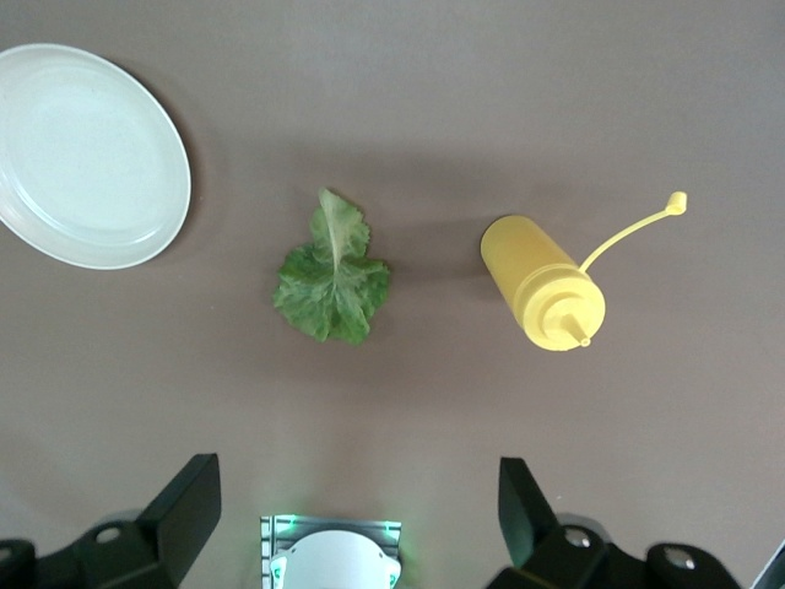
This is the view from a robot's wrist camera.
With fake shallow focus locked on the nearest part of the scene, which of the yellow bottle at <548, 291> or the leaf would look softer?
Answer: The leaf
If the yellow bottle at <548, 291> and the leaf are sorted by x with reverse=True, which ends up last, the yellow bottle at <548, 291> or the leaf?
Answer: The leaf
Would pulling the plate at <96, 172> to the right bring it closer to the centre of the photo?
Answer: Yes
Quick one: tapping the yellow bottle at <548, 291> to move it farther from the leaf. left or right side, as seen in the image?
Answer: Left
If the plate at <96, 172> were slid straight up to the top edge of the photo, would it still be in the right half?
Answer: No
